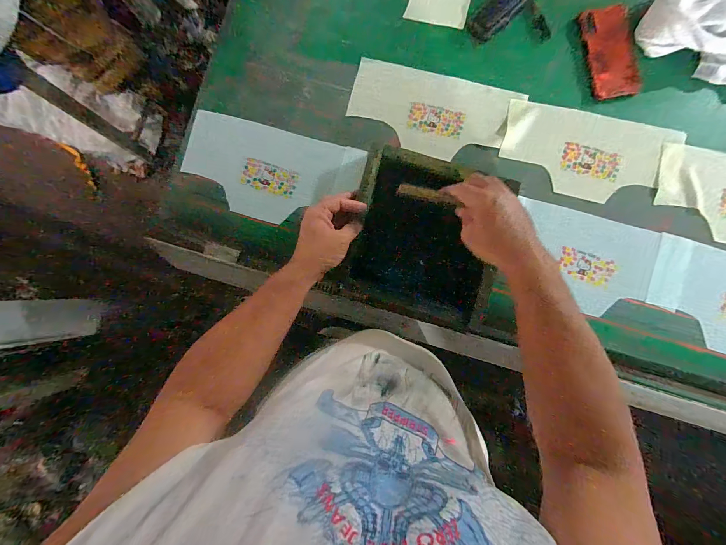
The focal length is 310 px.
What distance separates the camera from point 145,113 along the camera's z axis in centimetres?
143.4

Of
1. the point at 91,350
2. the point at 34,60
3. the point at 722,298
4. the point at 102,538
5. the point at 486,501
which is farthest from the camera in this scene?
the point at 34,60

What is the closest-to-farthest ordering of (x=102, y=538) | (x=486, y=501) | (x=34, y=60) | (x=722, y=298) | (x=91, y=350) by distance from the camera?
(x=102, y=538) → (x=486, y=501) → (x=722, y=298) → (x=91, y=350) → (x=34, y=60)

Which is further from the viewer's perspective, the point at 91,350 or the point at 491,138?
the point at 91,350

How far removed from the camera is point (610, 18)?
0.535 metres

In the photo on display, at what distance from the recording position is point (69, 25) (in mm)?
1181

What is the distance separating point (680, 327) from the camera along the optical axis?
53.7 centimetres

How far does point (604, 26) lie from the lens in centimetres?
53.6

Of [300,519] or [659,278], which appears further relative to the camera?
[659,278]

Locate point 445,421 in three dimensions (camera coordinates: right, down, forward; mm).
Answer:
(95, 172, 359)

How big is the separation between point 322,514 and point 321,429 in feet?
0.237

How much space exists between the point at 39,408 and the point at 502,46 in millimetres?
1443

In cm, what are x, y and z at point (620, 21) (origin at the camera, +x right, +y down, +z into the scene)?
(44.6, -43.5, 53.7)

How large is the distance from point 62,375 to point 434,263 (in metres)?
1.112

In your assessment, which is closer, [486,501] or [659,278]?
[486,501]

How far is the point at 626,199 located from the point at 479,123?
290mm

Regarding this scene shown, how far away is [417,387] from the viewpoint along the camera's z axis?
380mm

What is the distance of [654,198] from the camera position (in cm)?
54.1

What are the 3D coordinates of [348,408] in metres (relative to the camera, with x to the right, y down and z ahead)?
(-0.016, 0.147, 0.334)

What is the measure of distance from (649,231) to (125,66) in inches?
77.94

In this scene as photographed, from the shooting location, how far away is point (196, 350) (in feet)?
1.393

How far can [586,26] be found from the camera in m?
0.543

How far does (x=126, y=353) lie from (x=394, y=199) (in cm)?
110.9
